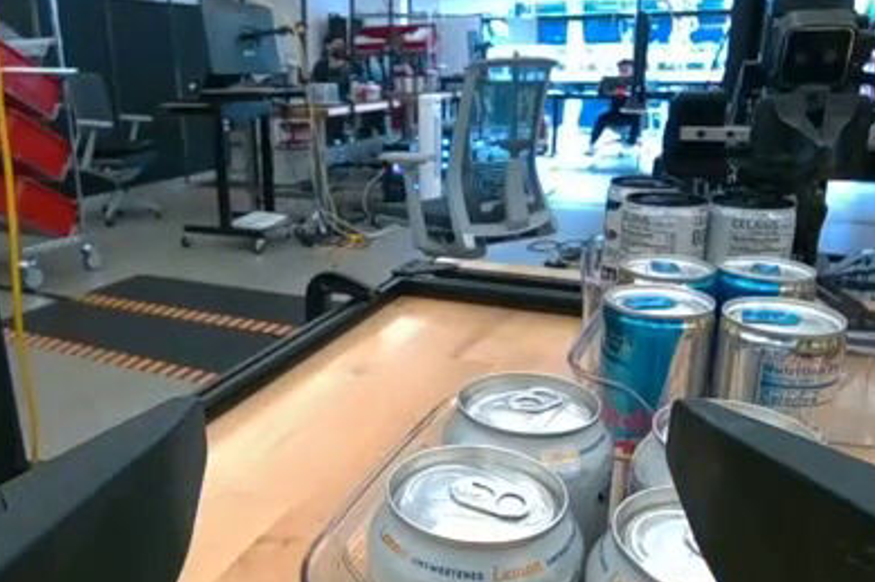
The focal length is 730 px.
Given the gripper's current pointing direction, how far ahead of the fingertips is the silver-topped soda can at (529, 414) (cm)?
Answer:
13.7 centimeters.
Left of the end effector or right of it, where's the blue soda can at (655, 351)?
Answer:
Right.
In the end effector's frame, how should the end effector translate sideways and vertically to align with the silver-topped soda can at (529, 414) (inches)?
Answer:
1.6 inches to the right, 2.9 inches down.
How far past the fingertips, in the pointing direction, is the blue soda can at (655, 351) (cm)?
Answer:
21.9 centimeters.
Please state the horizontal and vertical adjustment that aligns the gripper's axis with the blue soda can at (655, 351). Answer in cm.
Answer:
11.5 centimeters to the right, 8.6 centimeters down.
